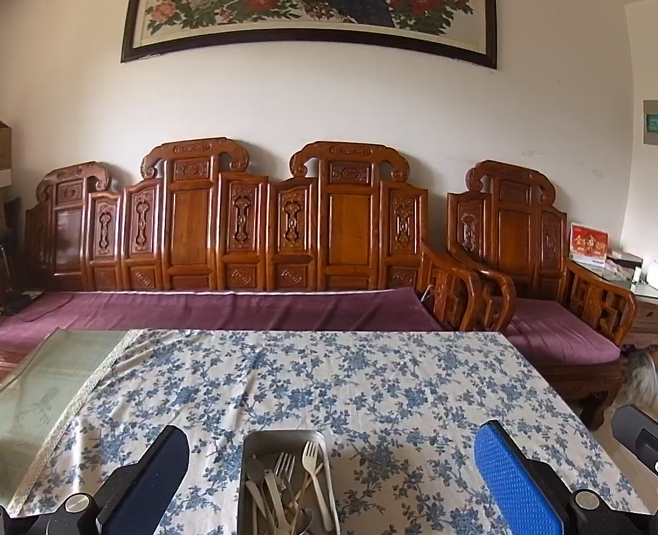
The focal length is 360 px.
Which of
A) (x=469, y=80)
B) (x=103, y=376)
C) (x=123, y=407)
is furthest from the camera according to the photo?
(x=469, y=80)

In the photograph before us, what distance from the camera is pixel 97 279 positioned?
1499mm

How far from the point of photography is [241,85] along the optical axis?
1.456 metres

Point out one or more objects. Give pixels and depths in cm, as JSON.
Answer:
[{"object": "blue-flowered tablecloth", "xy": [391, 396], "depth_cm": 67.0}, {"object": "table", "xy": [38, 396], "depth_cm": 56.3}, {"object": "carved wooden sofa", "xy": [275, 257], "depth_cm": 153.6}]

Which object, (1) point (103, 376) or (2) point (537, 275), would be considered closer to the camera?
(1) point (103, 376)

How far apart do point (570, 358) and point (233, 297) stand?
1322 mm

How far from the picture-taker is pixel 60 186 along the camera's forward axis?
57.18 inches

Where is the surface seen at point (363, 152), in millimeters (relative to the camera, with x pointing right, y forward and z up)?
(149, 1517, 512)

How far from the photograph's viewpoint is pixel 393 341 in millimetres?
894

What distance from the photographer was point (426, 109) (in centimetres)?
151.4

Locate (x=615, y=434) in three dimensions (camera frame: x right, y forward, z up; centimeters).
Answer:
(13.6, 11.3, -7.1)

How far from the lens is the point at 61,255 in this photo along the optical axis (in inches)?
58.59

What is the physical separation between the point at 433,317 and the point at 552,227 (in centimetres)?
90.8

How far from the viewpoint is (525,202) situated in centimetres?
157.2

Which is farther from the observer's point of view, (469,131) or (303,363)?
(469,131)

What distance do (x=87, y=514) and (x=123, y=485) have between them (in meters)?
0.015

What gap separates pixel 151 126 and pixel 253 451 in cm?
156.6

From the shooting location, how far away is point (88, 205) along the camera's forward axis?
1479 mm
